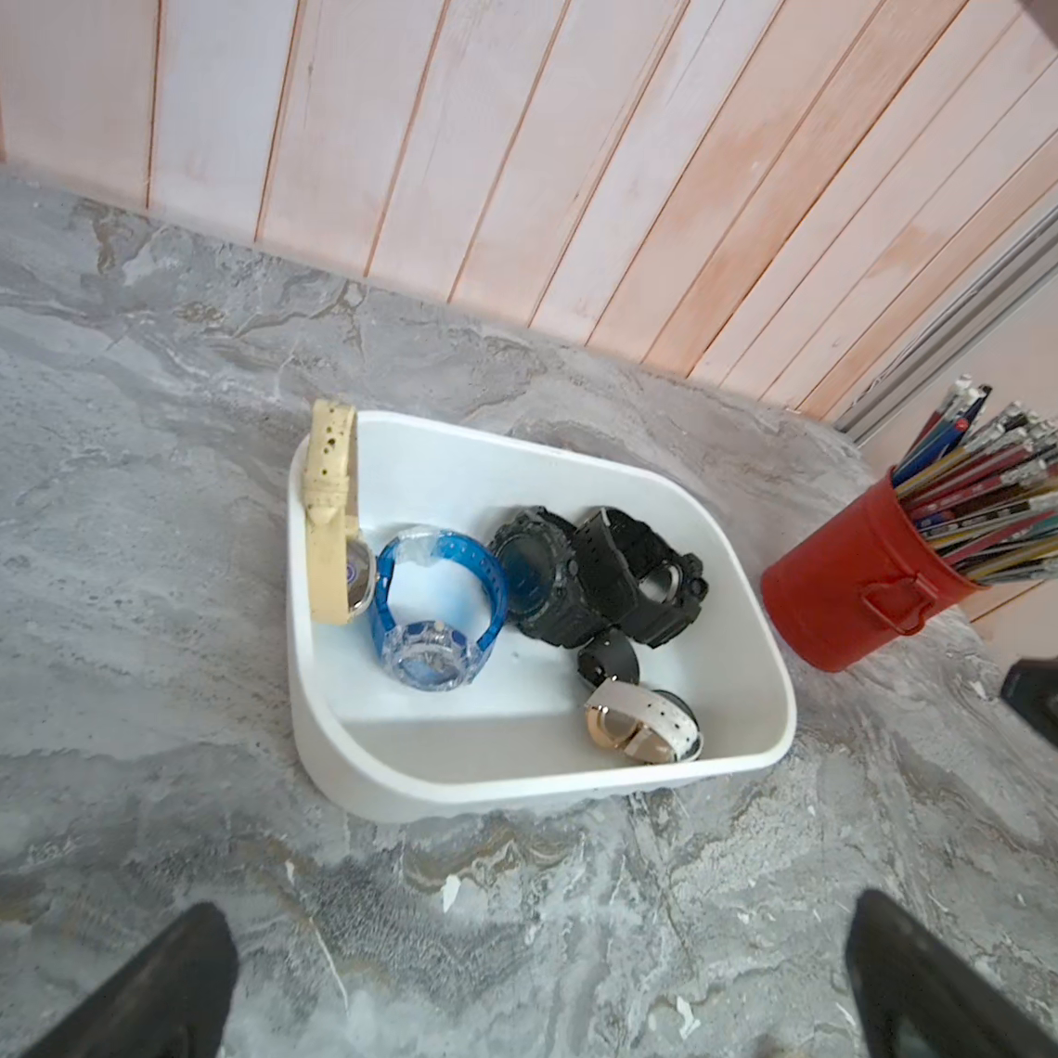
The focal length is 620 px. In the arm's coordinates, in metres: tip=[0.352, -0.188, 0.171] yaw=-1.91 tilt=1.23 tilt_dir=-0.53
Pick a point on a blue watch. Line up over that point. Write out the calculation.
Blue watch: at (436, 665)
Where the gripper would land: (308, 1041)
Error right in the picture ≈ 0.018 m
Error up in the picture ≈ 0.120 m
Picture right, in the arm's axes = (cos(yaw), sin(yaw)) = (cos(-1.91), sin(-1.91)) = (-0.333, -0.943)
Picture up, in the arm's axes = (-sin(yaw), cos(yaw)) = (0.943, -0.333)
Move = error right · picture right + error up · picture up = 0.018 · (-0.333, -0.943) + 0.120 · (0.943, -0.333) = (0.107, -0.057) m
New position = tip + move = (0.352, -0.188) + (0.107, -0.057) = (0.459, -0.245) m
Distance to move = √(0.107² + (-0.057)²) = 0.121 m
Lined up to begin with (within 0.02 m)? 0.121 ≥ 0.02, so no
